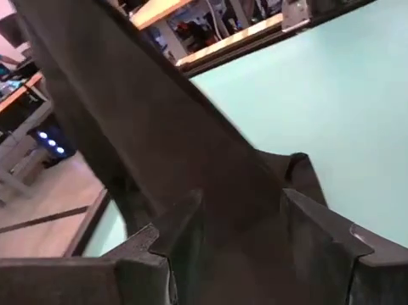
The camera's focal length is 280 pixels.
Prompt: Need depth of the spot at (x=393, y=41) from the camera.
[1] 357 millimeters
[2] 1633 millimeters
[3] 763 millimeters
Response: 1

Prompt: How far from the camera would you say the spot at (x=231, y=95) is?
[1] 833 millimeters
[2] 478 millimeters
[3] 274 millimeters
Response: 2

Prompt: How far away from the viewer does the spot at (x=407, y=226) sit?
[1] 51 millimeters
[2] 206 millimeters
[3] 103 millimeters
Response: 2

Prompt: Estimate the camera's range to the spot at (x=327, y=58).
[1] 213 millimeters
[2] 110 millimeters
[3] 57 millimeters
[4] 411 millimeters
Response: 4

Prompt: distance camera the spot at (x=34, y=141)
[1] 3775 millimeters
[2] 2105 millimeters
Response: 1

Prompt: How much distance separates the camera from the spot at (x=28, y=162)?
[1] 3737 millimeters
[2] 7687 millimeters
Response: 1

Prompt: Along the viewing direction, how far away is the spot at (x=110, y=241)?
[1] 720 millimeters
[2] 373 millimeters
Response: 2

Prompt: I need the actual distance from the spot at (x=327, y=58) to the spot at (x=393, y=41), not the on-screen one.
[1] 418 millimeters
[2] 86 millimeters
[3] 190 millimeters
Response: 2

